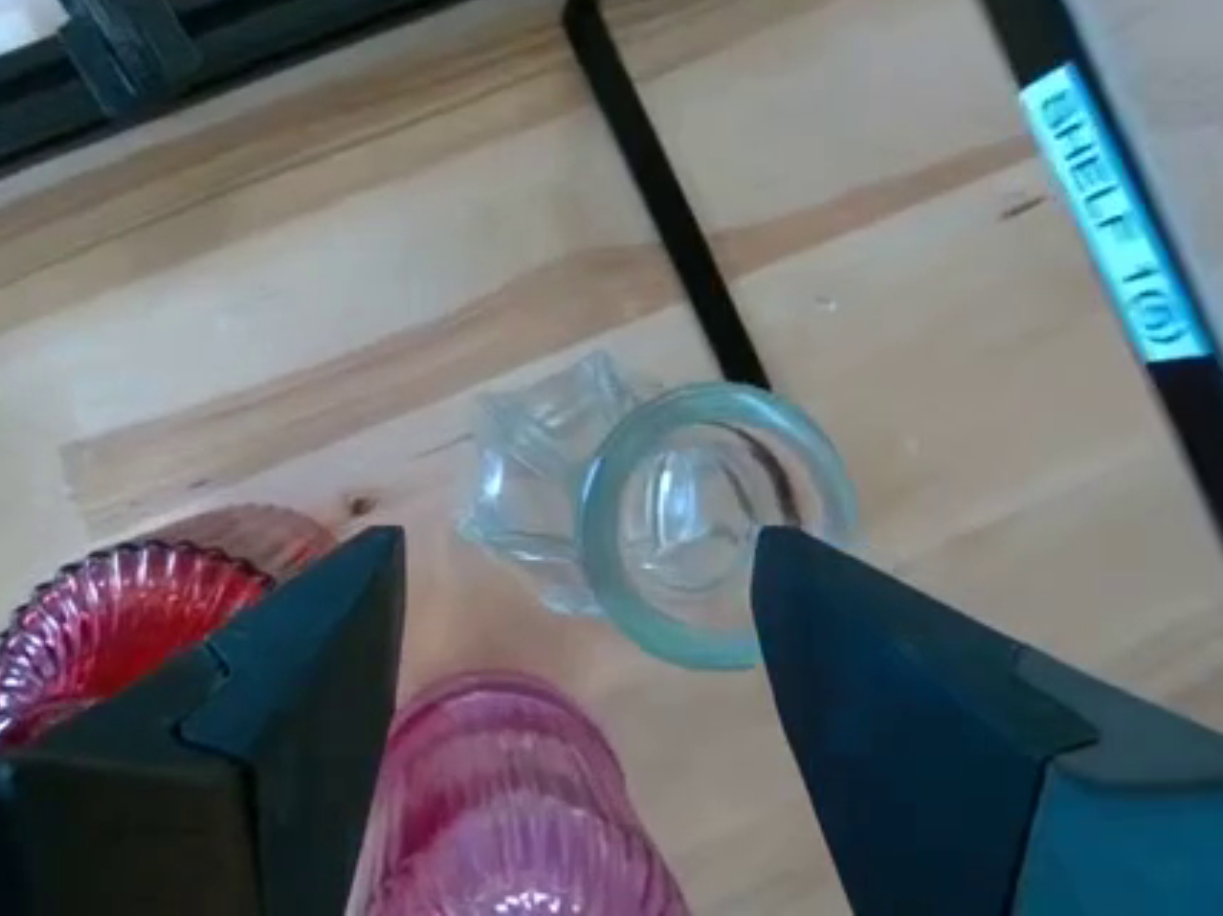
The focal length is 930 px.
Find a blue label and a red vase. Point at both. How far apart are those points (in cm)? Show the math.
Blue label: pixel (1103, 211), depth ≈ 10.7 cm
Red vase: pixel (116, 636), depth ≈ 14.0 cm
Gap across the image ≈ 14.1 cm
Depth gap = 14.0 - 10.7 = 3.3 cm
Total distance = √(gap across the image² + depth gap²) = √(14.1² + 3.3²) = 14.5 cm
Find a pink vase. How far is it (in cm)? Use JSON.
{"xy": [503, 802], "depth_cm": 16.1}
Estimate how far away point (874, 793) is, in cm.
8.0
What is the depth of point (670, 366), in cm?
24.7
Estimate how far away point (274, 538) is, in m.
0.19
